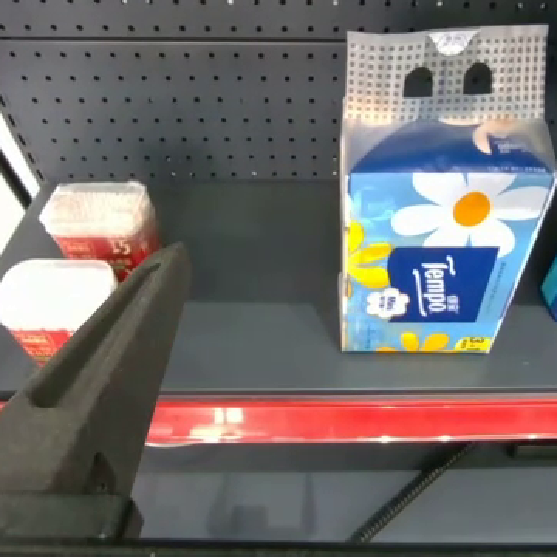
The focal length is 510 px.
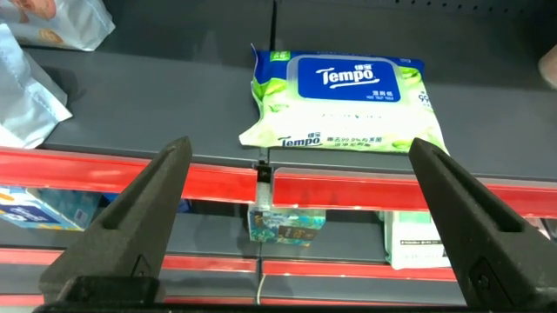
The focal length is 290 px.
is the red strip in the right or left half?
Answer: Left.
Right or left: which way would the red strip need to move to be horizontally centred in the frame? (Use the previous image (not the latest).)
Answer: Left.
